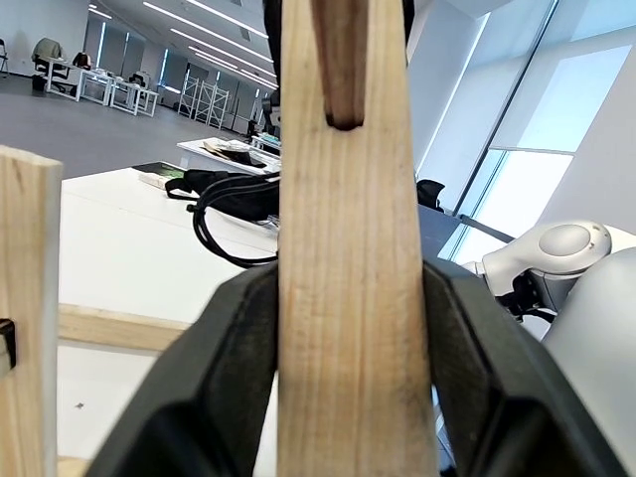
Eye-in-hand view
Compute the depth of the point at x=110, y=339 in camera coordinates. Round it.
Maybe 36 cm.
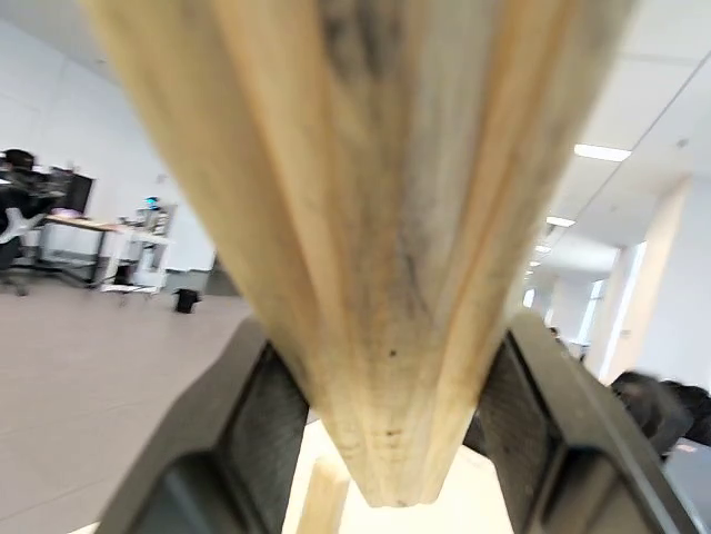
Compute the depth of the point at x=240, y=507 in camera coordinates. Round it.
Maybe 6 cm.
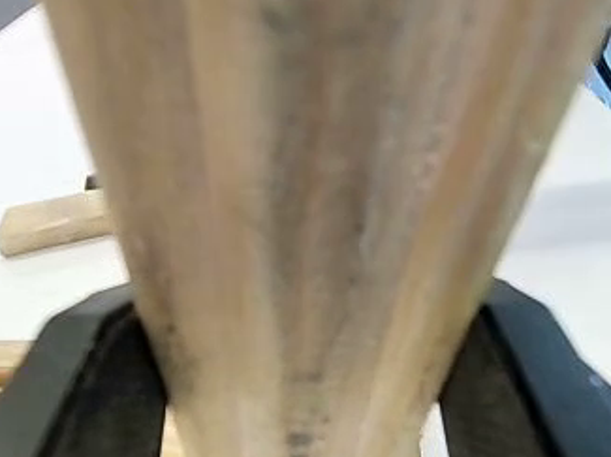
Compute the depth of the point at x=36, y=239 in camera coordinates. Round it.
Maybe 38 cm.
